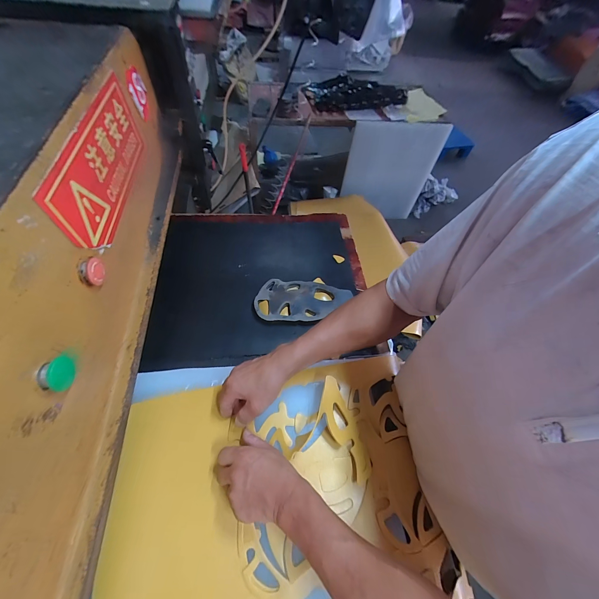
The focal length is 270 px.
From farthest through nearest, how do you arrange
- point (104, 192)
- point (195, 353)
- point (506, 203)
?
1. point (195, 353)
2. point (104, 192)
3. point (506, 203)

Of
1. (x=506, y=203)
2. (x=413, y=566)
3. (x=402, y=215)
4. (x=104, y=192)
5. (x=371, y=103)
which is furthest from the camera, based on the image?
(x=402, y=215)

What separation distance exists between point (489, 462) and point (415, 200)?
2.137m

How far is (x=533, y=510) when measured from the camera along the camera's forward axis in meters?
0.218

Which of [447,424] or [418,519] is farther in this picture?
[418,519]

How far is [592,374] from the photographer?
178 millimetres

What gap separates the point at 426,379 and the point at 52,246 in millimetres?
503

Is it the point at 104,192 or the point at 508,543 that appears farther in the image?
the point at 104,192

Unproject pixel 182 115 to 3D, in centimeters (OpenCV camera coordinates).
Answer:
(-33.8, -53.0, 77.0)

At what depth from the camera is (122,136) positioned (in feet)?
1.665

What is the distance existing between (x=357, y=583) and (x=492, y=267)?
0.333m

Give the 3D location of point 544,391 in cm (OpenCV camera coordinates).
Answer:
(19.0, 7.1, 20.7)

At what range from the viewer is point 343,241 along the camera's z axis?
77.5 cm

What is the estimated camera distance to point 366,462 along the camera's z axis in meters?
0.445

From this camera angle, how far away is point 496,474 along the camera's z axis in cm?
25.1

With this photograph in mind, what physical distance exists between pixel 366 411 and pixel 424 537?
0.186 m

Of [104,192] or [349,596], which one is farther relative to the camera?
[104,192]

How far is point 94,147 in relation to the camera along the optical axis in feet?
1.374

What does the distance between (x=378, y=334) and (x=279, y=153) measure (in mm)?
2222

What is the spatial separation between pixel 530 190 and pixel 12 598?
588 millimetres

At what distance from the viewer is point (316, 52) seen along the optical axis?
1500 mm

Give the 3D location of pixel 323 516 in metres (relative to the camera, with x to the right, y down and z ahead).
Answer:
(0.029, 0.257, 0.316)

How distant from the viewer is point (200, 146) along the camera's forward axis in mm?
861
